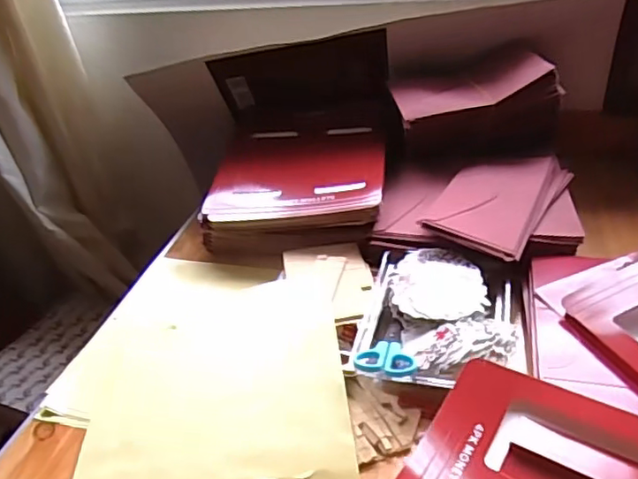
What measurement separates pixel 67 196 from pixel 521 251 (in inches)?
29.13

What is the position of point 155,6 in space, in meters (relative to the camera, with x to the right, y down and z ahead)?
(-0.249, -0.353, 0.893)

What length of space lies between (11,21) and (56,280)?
566 mm

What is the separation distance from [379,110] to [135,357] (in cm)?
42.6

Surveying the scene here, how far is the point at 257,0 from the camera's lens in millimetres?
864

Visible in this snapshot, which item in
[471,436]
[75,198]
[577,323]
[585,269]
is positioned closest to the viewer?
[471,436]

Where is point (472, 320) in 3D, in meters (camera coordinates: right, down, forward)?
(0.131, 0.069, 0.501)

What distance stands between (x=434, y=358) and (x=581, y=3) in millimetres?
496

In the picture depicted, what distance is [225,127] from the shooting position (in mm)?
844

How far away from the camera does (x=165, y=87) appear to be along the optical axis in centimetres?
78.0

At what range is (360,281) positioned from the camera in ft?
1.899

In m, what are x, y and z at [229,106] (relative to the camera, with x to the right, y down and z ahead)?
(-0.125, -0.186, 0.822)

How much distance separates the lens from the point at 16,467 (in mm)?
469

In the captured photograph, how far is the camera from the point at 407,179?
69.3cm

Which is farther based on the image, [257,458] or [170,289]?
[170,289]

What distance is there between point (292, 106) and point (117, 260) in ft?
1.485

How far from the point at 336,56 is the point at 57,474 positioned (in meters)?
0.554

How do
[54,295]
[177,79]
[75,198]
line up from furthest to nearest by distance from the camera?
1. [54,295]
2. [75,198]
3. [177,79]

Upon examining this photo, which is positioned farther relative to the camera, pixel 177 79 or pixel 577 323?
pixel 177 79

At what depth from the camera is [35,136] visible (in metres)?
0.909

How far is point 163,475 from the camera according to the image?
43.8 cm

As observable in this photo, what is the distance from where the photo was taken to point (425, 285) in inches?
21.72

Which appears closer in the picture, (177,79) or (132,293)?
(132,293)
